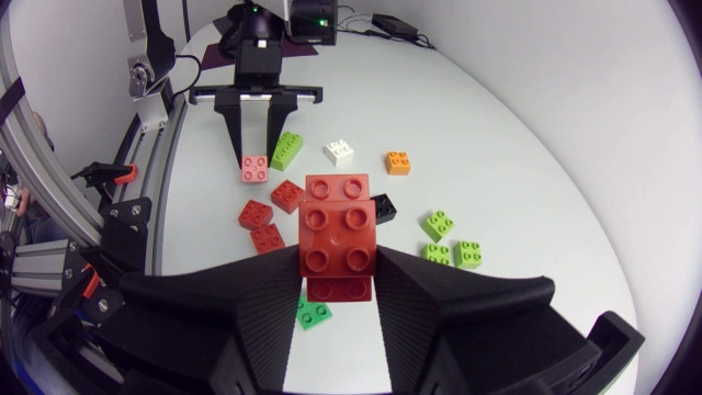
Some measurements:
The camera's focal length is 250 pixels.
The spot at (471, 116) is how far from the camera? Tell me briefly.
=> Depth: 53.9 cm.
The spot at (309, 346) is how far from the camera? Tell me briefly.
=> Depth: 21.0 cm.
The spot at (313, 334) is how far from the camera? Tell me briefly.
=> Depth: 21.9 cm.
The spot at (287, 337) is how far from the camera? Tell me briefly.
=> Depth: 7.8 cm.
